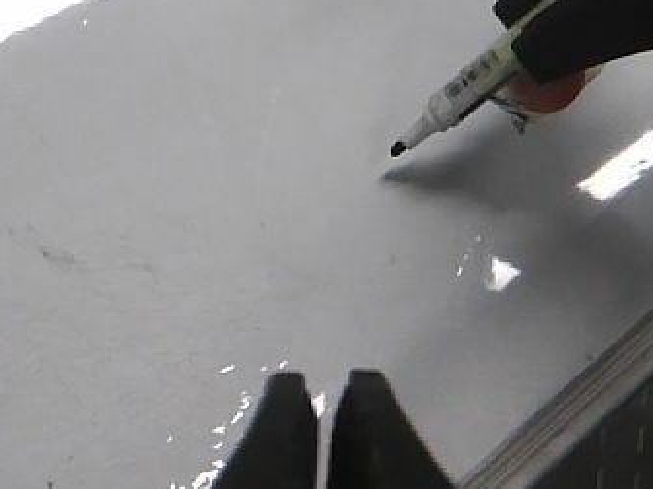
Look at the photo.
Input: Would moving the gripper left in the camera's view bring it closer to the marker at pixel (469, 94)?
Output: No.
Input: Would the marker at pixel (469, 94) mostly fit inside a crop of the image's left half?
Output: No.
